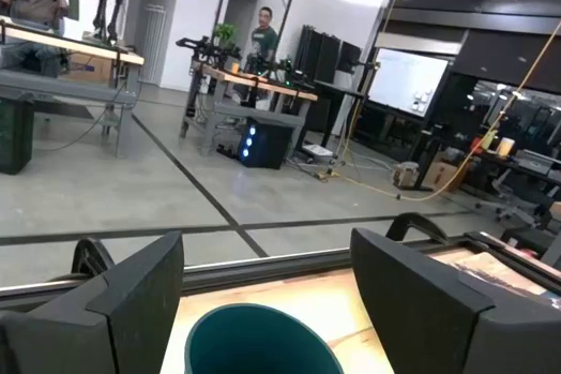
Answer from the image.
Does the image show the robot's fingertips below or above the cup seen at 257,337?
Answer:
above
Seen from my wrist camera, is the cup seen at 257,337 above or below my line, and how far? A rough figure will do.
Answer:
95 mm down
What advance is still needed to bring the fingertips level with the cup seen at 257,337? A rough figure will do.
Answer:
61 mm
